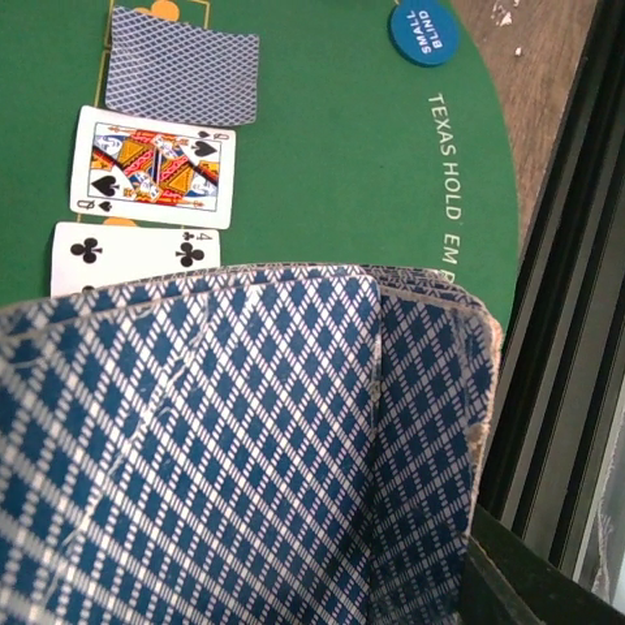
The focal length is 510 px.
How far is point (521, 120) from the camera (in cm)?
35.0
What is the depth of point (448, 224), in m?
0.321
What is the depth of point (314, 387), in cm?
6.6
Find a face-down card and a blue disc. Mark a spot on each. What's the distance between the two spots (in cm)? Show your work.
Face-down card: pixel (184, 67), depth ≈ 29.6 cm
Blue disc: pixel (423, 29), depth ≈ 33.4 cm
Difference in the image plane ≈ 15.6 cm
Depth difference = 33.4 - 29.6 = 3.8 cm
Distance = √(difference in the image plane² + depth difference²) = √(15.6² + 3.8²) = 16.1 cm
